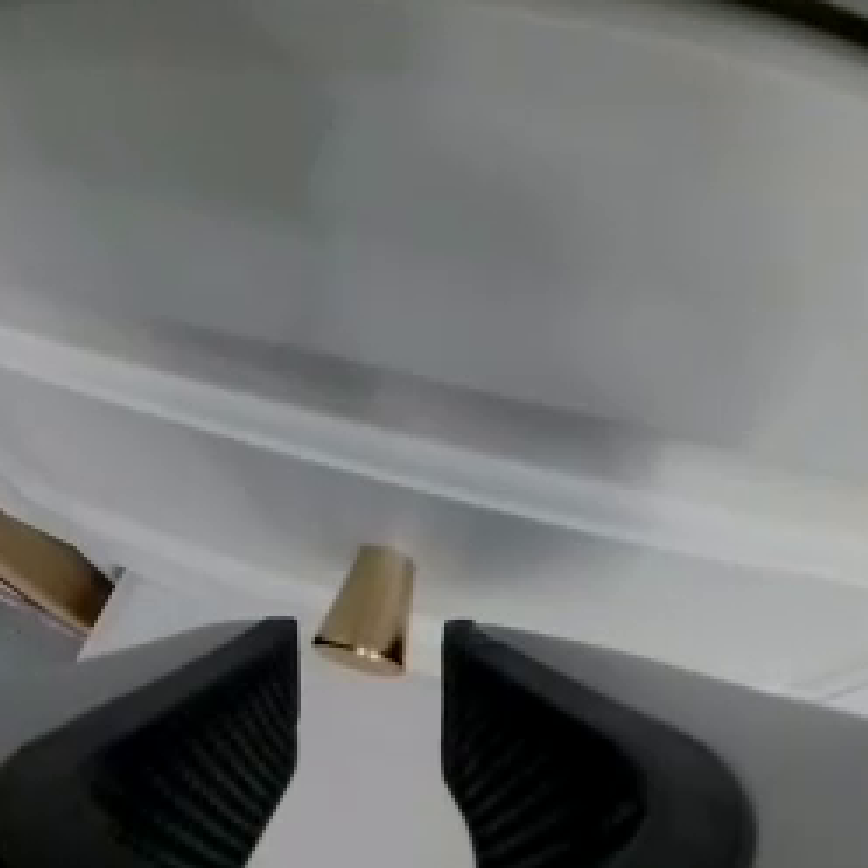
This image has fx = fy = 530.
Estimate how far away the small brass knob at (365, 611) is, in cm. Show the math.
Actual size ≈ 2.8 cm
Opposite edges: (358, 667), (374, 542)
Size in the image = √((374 - 358)² + (667 - 542)²) = 126 px
Depth = focal length · actual size / size in the image = 530 · 2.8 / 126 = 11.8 cm
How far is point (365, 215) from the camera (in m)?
0.07
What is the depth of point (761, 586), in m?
0.10
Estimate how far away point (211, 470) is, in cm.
12.0
